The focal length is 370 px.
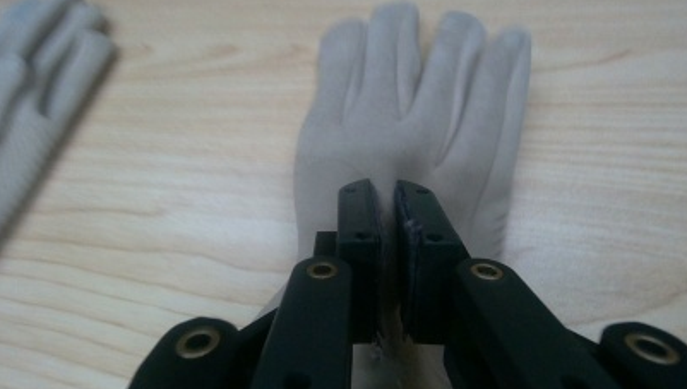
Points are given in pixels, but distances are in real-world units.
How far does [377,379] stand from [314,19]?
0.175 m

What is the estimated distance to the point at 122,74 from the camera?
19.0cm

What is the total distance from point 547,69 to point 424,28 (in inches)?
2.30

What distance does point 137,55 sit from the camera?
0.643 feet

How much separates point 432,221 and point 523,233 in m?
0.060

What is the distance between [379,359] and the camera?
0.080 meters

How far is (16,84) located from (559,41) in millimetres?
248

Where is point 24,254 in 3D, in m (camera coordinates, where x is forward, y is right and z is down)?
(0.145, -0.125, 0.023)

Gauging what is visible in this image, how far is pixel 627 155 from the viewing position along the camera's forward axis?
135 mm

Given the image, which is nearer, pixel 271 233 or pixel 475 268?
pixel 475 268

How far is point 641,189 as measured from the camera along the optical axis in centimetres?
12.8

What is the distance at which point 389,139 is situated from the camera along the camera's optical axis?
0.359 feet

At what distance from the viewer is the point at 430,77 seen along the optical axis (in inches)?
4.93

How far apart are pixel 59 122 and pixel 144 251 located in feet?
0.278

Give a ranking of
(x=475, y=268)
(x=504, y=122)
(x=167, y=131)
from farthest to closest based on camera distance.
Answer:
1. (x=167, y=131)
2. (x=504, y=122)
3. (x=475, y=268)

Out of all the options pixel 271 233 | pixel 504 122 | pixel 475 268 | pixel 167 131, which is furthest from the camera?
pixel 167 131

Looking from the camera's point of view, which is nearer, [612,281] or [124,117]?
[612,281]

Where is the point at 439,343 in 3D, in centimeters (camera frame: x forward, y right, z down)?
(7.3, 1.9, 2.9)

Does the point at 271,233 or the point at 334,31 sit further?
the point at 334,31

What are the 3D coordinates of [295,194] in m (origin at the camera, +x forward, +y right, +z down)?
(0.137, -0.018, 0.000)

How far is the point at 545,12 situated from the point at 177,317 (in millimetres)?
205

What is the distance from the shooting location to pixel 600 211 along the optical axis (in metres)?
0.126

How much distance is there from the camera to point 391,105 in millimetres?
122
